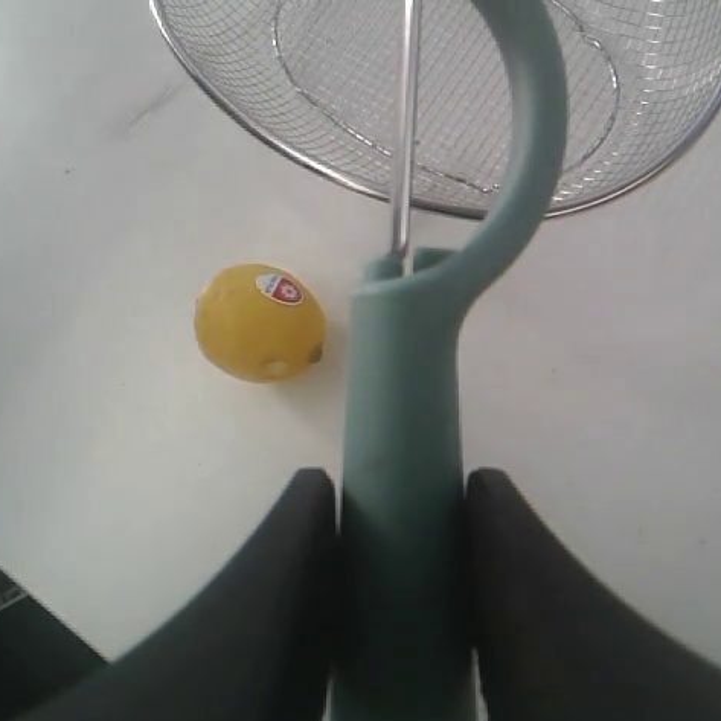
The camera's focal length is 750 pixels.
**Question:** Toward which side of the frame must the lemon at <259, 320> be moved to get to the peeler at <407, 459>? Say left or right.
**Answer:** right

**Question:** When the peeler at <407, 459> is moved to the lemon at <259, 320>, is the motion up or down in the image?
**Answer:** up

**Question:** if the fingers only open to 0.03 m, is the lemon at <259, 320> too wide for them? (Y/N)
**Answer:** Y.

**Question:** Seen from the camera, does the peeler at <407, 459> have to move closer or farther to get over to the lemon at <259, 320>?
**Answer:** farther

